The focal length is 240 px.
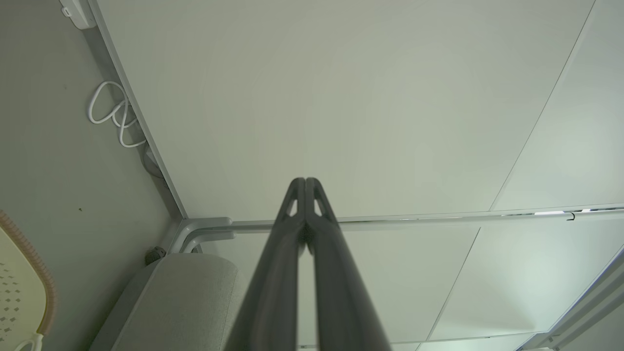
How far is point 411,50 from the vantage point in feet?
1.941

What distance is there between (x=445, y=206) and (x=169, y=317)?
0.918 m

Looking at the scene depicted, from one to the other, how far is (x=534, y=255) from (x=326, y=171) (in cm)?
105.3

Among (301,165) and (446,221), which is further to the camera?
(446,221)

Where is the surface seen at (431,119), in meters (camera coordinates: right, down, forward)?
(0.351, -0.140, 0.694)

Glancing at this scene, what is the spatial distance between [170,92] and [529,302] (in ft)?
6.493

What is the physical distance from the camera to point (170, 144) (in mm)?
721

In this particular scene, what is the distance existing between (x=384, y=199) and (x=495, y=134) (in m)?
0.398

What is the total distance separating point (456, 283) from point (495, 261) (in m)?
0.216

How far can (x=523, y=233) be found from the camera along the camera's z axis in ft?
3.097

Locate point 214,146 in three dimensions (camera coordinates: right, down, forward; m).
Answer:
(-0.295, -0.066, 0.728)

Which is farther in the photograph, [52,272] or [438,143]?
[438,143]

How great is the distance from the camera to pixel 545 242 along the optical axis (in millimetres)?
982

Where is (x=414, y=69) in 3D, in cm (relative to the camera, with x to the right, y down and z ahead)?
(26.7, -25.5, 61.7)

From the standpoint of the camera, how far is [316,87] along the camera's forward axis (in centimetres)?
63.9

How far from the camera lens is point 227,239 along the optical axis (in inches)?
38.41

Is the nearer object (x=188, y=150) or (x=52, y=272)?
(x=52, y=272)

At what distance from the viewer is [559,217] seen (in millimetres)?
895

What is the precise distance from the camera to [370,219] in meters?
0.916

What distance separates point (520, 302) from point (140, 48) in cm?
202.5

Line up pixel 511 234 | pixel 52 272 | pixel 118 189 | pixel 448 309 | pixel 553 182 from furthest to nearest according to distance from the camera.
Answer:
pixel 448 309, pixel 511 234, pixel 553 182, pixel 118 189, pixel 52 272

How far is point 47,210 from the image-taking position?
1.526 ft

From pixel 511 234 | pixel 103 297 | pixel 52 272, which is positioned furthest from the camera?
pixel 511 234
